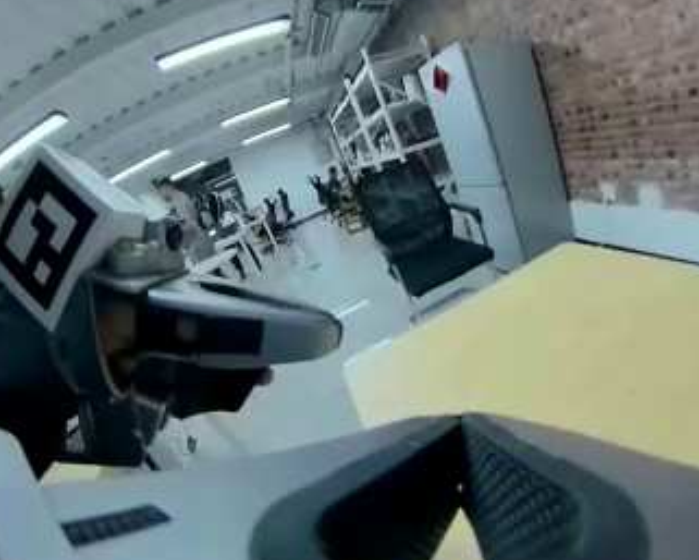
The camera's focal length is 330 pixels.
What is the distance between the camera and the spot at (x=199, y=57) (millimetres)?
3212 millimetres from the camera.

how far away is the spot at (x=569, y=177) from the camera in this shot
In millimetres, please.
I'd say 1705 millimetres.

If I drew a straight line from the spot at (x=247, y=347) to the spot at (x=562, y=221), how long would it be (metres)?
That's roughly 2.168 metres.

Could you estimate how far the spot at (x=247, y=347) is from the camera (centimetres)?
It's 18.0 centimetres away.

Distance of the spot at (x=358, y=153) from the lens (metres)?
The spot at (x=358, y=153) sits about 4.218 metres away.

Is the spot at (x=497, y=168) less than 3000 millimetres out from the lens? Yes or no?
Yes

